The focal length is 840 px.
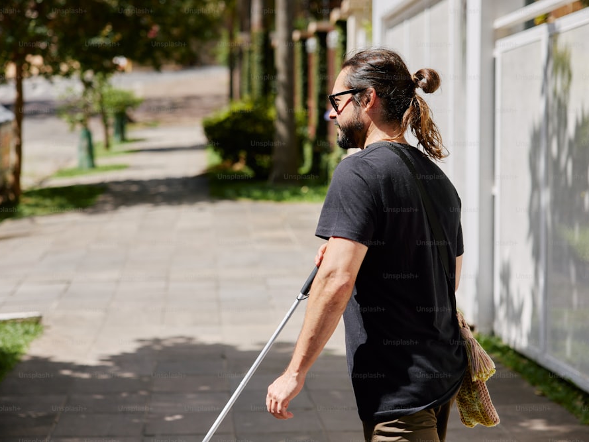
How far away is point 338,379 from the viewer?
18.6 feet

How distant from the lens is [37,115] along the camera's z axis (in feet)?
125

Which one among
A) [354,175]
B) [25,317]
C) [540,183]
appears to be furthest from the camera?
[25,317]

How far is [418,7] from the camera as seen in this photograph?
27.9ft

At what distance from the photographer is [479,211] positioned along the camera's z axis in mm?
6434

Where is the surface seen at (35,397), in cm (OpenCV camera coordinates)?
(-163, 111, 529)

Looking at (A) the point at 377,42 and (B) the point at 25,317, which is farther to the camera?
(A) the point at 377,42

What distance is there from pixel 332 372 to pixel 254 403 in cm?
84

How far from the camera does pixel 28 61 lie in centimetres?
1517

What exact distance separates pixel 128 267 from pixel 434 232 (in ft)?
24.3

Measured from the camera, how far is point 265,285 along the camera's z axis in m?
8.67

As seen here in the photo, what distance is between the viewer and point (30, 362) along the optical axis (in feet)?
19.9

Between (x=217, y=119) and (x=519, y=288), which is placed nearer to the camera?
(x=519, y=288)

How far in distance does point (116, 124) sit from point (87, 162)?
316 inches

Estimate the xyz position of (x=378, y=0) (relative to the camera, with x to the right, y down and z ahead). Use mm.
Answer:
(1012, -2653, 10086)

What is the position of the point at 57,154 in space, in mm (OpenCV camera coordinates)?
(-7206, -2019, 25639)

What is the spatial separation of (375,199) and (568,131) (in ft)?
10.2

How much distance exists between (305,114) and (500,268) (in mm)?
12862

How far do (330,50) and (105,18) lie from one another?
15.8 feet

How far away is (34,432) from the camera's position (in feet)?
15.4

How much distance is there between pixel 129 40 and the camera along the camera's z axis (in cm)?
1567

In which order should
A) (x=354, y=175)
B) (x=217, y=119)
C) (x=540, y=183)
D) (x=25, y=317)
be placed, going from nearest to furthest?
(x=354, y=175)
(x=540, y=183)
(x=25, y=317)
(x=217, y=119)

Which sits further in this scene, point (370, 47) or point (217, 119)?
point (217, 119)
